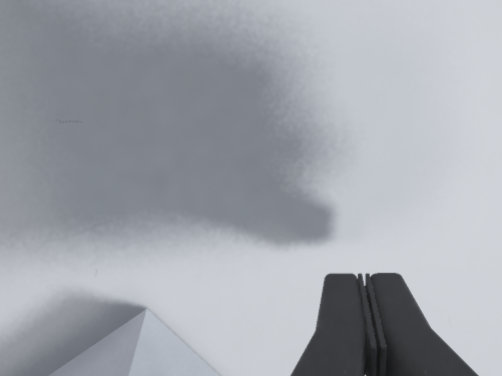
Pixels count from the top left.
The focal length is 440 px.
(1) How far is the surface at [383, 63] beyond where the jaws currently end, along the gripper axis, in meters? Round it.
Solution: 0.02m.
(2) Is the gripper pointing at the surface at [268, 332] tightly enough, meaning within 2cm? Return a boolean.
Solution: False
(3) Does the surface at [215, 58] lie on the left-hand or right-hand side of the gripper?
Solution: Left.
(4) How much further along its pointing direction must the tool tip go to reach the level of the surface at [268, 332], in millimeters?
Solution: 25mm.
